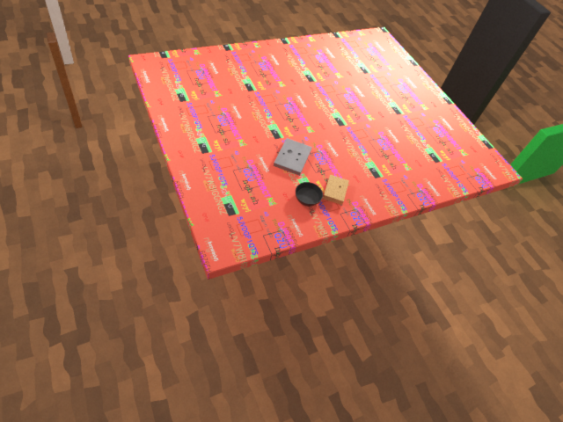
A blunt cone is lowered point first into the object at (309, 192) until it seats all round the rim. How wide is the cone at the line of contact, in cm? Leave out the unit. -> 6.5
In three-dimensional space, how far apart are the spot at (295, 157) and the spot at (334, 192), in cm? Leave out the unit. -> 14.3
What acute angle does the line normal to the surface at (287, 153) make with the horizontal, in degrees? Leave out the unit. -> 88
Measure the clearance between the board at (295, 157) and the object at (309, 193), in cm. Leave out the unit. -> 3.7
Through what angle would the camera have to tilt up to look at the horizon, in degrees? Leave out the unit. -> 53
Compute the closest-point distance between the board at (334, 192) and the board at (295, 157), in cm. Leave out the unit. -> 7.0
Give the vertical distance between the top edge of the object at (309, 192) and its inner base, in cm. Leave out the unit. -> 1.5
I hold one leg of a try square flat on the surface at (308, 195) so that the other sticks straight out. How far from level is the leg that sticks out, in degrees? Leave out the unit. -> 90
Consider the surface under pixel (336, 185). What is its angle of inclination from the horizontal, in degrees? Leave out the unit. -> 1
